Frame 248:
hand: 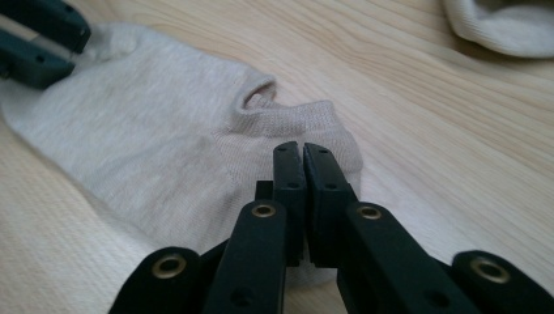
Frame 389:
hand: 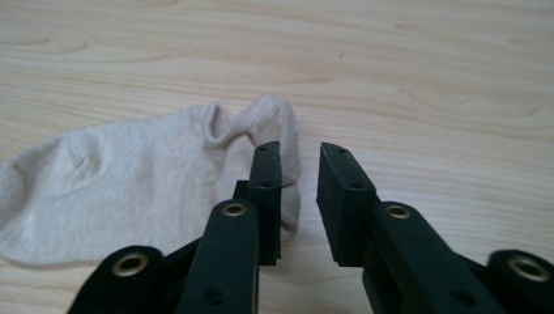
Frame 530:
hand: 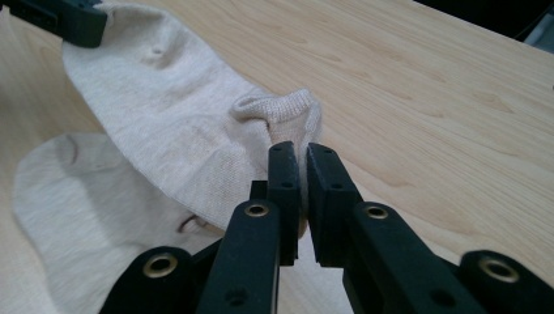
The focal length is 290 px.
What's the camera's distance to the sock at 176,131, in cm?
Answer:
12 cm
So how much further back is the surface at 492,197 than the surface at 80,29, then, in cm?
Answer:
6 cm
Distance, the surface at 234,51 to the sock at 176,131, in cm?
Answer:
20 cm
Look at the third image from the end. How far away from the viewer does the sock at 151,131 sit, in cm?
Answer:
10 cm
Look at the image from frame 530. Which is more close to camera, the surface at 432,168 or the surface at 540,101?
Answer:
The surface at 432,168
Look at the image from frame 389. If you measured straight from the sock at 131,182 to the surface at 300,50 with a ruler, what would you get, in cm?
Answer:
14 cm
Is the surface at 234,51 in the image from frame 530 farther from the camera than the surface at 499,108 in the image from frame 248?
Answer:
Yes
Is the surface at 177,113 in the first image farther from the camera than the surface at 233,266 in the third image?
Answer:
Yes
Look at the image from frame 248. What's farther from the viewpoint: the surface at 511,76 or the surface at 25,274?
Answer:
The surface at 511,76
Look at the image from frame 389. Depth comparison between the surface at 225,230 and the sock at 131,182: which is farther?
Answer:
The sock at 131,182
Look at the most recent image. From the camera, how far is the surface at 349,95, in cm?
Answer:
27 cm
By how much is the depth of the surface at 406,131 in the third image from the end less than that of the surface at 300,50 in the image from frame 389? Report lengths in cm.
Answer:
7 cm
